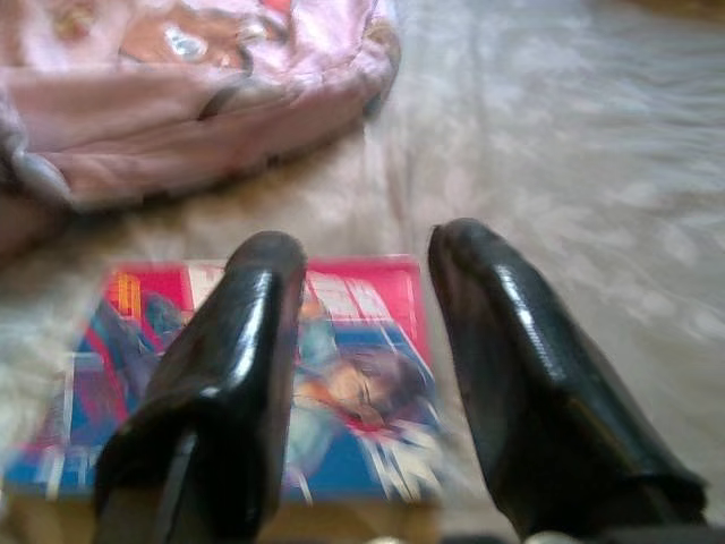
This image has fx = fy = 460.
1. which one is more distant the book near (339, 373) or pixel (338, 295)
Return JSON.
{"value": "pixel (338, 295)"}
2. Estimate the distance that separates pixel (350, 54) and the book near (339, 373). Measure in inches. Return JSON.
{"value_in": 13.4}
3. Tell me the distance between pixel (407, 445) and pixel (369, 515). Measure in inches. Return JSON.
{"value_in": 1.3}
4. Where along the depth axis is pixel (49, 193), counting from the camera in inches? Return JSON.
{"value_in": 12.0}
